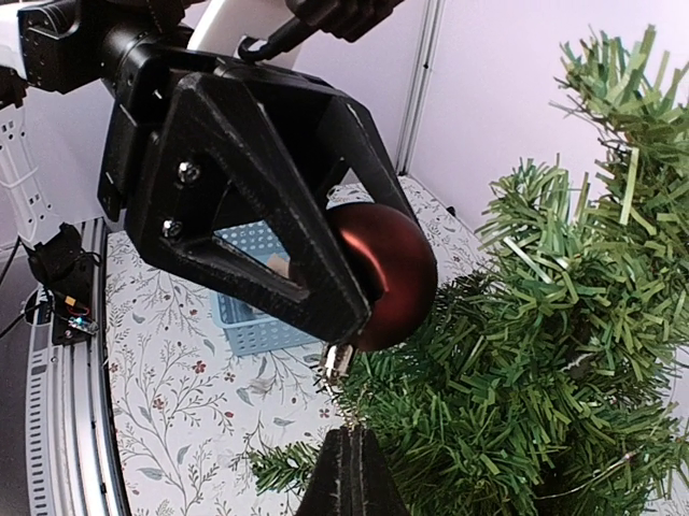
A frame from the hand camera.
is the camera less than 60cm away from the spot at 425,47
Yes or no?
No.
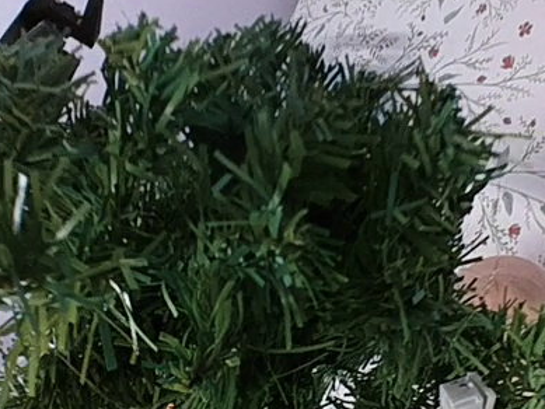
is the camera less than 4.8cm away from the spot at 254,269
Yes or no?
No.
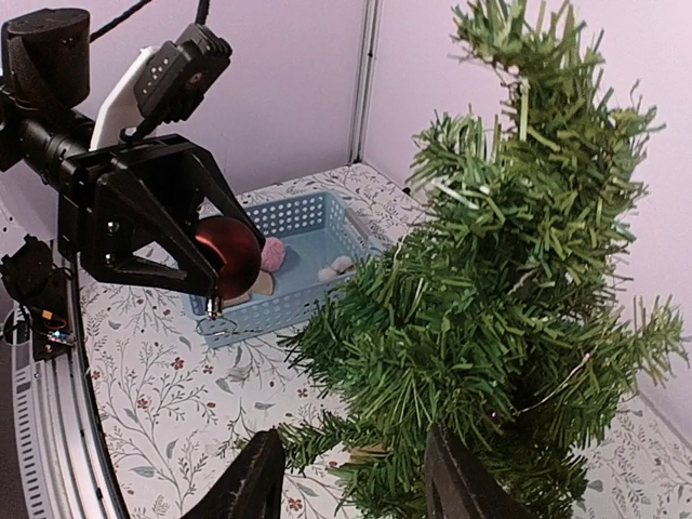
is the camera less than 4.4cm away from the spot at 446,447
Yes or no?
No.
